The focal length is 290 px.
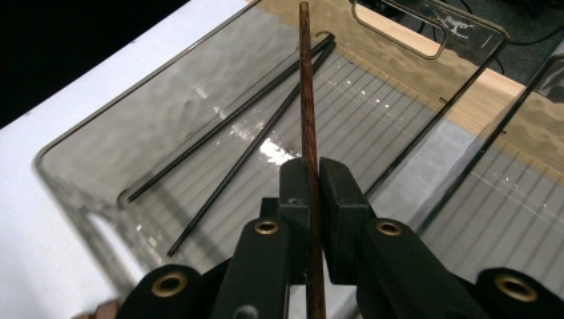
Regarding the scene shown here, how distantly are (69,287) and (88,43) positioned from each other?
0.260m

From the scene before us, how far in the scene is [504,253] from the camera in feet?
0.629

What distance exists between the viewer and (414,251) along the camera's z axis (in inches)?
2.40

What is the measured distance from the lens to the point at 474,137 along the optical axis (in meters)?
0.231

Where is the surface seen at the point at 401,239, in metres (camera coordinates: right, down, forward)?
(0.027, 0.018, 0.065)

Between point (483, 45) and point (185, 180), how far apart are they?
240 mm

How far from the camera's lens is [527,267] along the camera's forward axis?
0.187 meters

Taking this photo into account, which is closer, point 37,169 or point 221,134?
point 37,169

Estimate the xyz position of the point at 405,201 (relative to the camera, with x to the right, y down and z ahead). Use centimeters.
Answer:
(9.1, 3.1, 21.3)

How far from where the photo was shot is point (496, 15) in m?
1.195

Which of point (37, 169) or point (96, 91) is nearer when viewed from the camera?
point (37, 169)

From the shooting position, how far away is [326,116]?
0.825 feet

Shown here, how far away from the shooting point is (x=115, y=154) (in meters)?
0.208

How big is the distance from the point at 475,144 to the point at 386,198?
8.4cm

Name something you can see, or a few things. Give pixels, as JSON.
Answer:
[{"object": "brown wooden chopstick", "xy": [306, 87]}]

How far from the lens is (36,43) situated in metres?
0.300

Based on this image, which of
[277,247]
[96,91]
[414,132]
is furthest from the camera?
[96,91]

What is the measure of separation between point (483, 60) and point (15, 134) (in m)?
0.404
